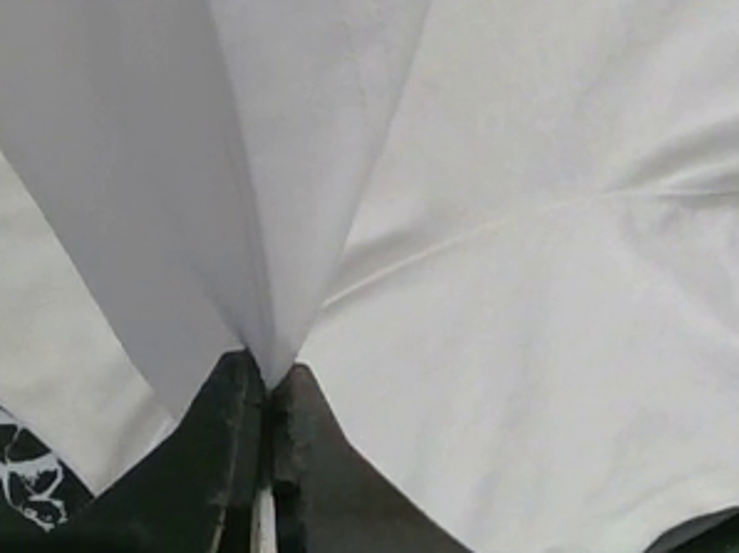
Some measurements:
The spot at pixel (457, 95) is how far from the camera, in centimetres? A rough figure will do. about 30 centimetres
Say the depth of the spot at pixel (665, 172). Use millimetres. about 321 millimetres
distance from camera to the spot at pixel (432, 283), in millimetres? about 323 millimetres
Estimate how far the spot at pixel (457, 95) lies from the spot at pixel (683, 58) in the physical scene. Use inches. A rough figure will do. about 3 inches
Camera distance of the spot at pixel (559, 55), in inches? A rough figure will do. about 12 inches
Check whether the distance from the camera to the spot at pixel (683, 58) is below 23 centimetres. nope
